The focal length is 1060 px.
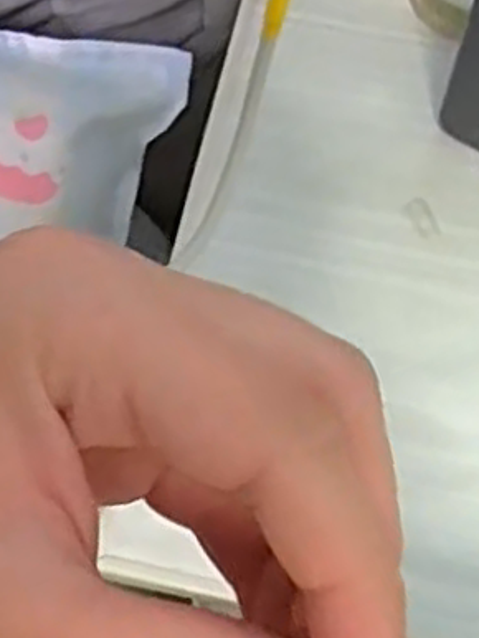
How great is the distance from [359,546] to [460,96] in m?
0.243

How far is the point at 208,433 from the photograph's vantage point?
14.9cm

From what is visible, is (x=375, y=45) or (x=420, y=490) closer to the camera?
(x=420, y=490)

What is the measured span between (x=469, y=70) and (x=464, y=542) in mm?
152

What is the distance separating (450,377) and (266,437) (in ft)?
0.694

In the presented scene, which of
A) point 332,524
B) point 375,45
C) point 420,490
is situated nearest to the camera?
point 332,524

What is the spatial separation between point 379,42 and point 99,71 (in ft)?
0.366

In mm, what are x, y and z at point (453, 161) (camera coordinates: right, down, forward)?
(77, -57, 381)

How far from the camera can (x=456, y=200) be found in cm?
37.4

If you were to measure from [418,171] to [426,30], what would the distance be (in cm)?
6.4

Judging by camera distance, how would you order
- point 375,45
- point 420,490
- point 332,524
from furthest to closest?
point 375,45
point 420,490
point 332,524

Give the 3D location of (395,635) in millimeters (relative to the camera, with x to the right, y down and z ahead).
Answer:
(22, 45, 153)

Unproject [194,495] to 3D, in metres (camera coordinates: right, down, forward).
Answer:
(-0.009, 0.033, 0.202)

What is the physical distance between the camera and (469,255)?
1.206 feet

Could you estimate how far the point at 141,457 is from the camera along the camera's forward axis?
0.649 feet

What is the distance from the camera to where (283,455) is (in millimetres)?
148

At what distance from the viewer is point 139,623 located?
15.4 centimetres

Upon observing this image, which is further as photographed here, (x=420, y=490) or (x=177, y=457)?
(x=420, y=490)

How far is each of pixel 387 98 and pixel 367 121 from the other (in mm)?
13

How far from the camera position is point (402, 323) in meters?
0.355

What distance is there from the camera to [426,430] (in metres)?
0.343

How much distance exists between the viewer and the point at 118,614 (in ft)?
0.502
